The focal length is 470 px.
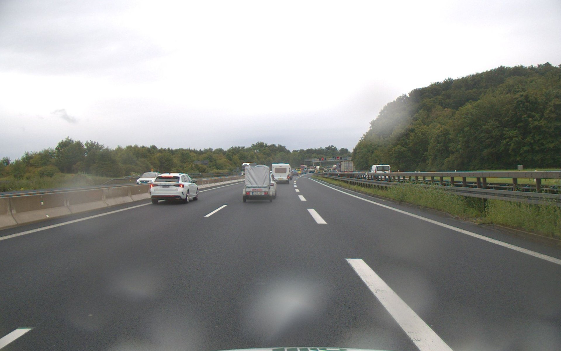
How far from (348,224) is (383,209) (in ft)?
20.6

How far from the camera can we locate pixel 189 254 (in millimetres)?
9031

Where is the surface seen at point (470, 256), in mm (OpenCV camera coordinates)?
(3448, 1492, 8788)

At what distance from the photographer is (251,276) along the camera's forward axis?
23.3 ft

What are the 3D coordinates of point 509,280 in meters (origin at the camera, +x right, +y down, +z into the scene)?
(3.25, 1.50, 6.85)

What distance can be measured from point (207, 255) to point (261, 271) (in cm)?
179

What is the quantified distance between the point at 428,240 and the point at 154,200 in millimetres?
15002

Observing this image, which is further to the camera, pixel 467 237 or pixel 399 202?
pixel 399 202

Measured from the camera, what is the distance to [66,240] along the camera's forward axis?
35.0 ft

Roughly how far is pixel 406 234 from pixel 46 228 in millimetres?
9743

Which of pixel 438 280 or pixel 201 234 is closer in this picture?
pixel 438 280

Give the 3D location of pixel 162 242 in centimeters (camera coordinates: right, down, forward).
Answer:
(-274, 148, 1054)

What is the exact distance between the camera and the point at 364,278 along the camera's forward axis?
23.1ft

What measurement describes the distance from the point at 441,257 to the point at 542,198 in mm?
5143

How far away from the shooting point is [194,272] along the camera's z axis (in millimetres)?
7340

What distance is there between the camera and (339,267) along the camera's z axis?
773 cm

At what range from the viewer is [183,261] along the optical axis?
8196 millimetres

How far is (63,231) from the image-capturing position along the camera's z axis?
12476 mm

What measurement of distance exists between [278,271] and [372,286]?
1560 mm

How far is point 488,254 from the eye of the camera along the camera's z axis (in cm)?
904

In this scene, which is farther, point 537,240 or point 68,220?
point 68,220

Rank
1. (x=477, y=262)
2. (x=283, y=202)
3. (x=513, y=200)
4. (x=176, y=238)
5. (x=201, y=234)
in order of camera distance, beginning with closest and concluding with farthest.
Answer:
(x=477, y=262), (x=176, y=238), (x=201, y=234), (x=513, y=200), (x=283, y=202)

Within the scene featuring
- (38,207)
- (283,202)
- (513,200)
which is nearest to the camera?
(513,200)
